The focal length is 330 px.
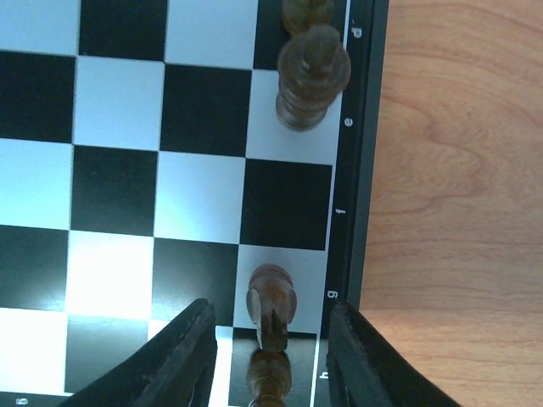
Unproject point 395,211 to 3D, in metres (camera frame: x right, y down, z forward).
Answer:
(0.052, 0.004, 0.139)

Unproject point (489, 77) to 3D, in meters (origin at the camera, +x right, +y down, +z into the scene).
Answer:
(0.089, -0.052, 0.135)

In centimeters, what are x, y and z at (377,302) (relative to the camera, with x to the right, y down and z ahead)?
(4.5, 4.2, 14.1)

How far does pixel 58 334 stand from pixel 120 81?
97 mm

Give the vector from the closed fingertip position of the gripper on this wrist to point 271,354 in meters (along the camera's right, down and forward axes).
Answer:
(-0.001, 0.022, 0.027)

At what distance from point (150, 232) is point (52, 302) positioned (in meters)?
0.046

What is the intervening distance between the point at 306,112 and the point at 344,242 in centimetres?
5.3

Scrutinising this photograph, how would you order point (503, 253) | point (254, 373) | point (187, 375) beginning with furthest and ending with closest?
point (503, 253) > point (254, 373) > point (187, 375)

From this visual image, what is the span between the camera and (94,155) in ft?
0.394

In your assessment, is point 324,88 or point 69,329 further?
point 69,329

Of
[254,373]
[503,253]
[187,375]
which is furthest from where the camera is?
[503,253]

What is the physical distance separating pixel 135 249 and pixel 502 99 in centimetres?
15.9

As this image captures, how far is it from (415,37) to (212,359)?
140mm

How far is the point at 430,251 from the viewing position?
0.459 feet

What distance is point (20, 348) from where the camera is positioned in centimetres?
12.5

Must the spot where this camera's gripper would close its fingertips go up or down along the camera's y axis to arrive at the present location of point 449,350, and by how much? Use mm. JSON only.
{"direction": "down", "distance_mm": 30}

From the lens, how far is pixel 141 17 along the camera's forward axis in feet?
0.385

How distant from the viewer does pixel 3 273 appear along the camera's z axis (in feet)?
0.404

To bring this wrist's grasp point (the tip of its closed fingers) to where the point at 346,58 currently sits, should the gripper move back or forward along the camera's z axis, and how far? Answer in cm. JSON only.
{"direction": "back", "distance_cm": 2.2}

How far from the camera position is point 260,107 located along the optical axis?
0.392ft

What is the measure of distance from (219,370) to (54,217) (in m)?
0.084

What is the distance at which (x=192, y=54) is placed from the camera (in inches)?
4.65

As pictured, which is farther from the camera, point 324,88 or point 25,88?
point 25,88

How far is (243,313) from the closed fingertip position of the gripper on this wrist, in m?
0.032

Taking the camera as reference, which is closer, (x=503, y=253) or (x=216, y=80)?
(x=216, y=80)

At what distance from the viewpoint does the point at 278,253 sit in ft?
0.402

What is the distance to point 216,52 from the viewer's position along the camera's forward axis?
118mm
